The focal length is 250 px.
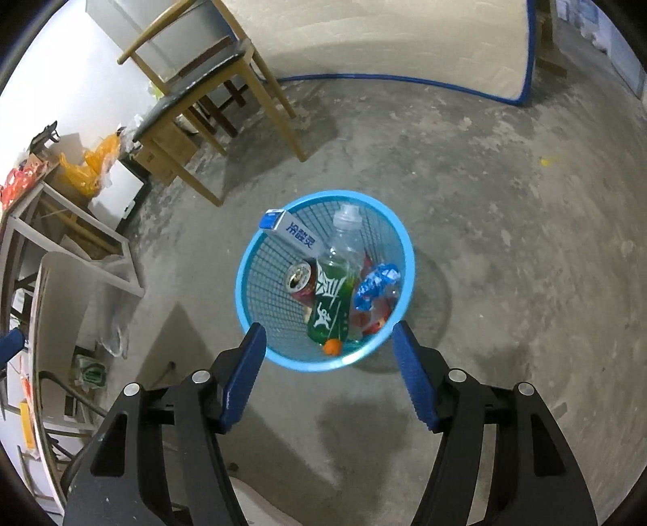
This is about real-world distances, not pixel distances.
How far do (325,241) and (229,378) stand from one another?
33.8 cm

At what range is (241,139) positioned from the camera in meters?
0.975

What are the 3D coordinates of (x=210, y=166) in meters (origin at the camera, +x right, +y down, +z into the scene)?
(-0.547, -0.458, 0.981)

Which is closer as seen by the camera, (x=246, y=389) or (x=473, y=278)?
(x=246, y=389)

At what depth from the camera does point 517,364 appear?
1.152ft

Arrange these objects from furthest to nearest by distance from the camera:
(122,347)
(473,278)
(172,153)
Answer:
(172,153) > (122,347) > (473,278)

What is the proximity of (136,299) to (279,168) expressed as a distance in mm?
795

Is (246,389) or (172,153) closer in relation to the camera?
(246,389)

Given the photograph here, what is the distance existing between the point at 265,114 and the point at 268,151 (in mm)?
350

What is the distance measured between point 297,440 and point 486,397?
50.7cm

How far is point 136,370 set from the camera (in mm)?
663

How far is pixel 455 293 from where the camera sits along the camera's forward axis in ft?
1.471

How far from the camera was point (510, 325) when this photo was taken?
15.22 inches

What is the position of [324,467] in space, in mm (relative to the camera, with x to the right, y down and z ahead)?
(-10, 412, 391)

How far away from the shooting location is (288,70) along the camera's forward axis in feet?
3.341

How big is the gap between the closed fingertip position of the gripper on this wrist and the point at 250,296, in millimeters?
247

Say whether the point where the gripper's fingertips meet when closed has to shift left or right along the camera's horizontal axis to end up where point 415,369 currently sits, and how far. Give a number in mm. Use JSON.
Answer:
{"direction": "right", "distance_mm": 30}

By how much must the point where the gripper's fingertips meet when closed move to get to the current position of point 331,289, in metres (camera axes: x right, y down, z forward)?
(0.001, -0.004, 0.226)

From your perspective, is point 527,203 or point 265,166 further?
point 265,166

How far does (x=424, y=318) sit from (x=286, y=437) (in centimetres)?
38.7

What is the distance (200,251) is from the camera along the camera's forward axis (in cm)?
74.9

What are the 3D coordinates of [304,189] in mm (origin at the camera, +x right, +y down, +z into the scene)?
(-72, -218, 688)

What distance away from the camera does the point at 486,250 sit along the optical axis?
45.6 cm

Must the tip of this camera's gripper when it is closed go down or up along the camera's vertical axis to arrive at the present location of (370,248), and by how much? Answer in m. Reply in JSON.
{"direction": "up", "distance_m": 0.064}

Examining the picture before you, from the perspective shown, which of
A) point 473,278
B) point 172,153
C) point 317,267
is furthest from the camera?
point 172,153

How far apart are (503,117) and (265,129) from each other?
0.938m
